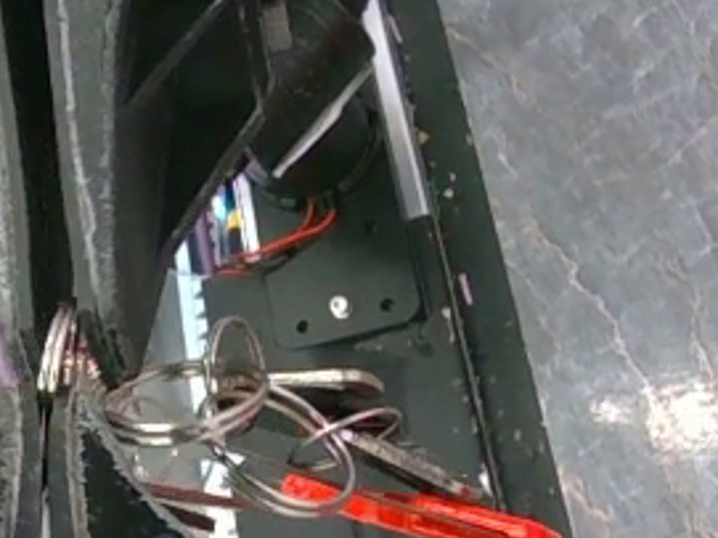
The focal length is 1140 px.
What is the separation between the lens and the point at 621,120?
54.6 cm

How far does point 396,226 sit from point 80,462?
441 mm

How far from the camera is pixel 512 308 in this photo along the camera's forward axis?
538 mm

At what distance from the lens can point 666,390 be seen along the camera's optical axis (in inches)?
19.82

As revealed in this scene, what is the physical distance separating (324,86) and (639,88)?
6.30 inches

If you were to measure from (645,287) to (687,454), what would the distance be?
0.232 feet

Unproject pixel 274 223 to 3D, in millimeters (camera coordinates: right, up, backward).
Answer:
(-43, 22, -565)

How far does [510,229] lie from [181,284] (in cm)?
15.9

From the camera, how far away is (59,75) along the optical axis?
15.1 centimetres

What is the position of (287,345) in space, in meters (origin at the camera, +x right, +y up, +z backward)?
(-0.035, -0.036, -0.544)

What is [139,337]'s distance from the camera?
0.501 ft

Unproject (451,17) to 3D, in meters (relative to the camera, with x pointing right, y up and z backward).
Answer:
(0.041, 0.123, -0.588)

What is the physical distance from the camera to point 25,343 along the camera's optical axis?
14.7 centimetres

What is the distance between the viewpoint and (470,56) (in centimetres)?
57.8

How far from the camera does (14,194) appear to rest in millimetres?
150

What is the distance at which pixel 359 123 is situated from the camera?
553 mm

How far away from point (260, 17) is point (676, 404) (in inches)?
13.56

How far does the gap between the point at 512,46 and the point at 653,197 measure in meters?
0.100
